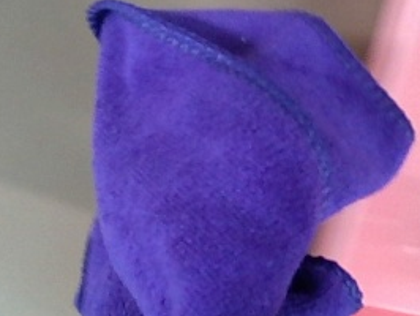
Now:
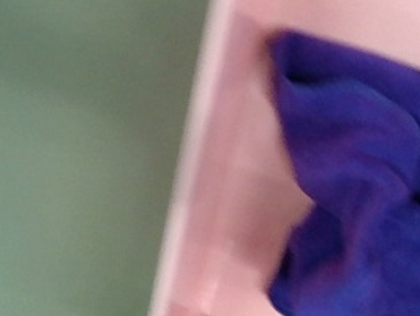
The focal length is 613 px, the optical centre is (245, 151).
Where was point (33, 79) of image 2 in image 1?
hidden
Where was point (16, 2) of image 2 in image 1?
hidden
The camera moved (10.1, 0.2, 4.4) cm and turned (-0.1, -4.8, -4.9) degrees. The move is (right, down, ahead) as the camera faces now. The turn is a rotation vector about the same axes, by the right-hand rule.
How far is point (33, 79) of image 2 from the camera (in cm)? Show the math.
Same point in image 1: hidden, so can't triangulate
Estimated depth ~ 35.3 cm
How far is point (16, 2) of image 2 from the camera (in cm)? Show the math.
Same point in image 1: hidden, so can't triangulate
Estimated depth ~ 33.4 cm
